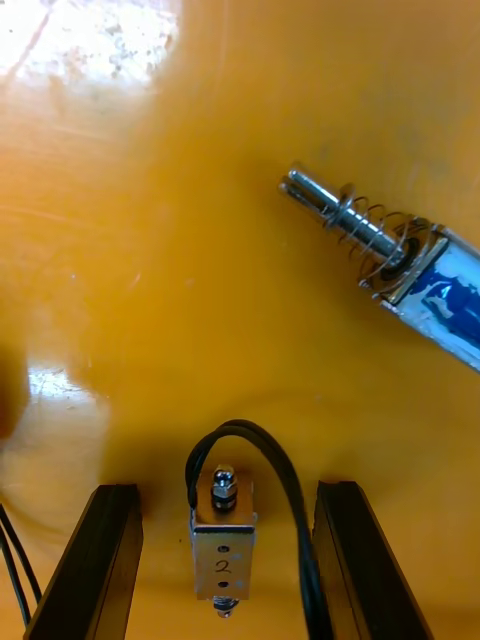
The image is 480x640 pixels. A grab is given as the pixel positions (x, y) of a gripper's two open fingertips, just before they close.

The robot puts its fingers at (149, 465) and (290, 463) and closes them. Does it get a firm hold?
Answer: No

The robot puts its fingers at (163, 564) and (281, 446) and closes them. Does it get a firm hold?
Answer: No

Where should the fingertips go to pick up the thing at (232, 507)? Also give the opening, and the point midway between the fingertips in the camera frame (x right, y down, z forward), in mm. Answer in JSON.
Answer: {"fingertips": [[136, 508], [310, 505]], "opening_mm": 43, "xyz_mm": [-2, 49, 98]}

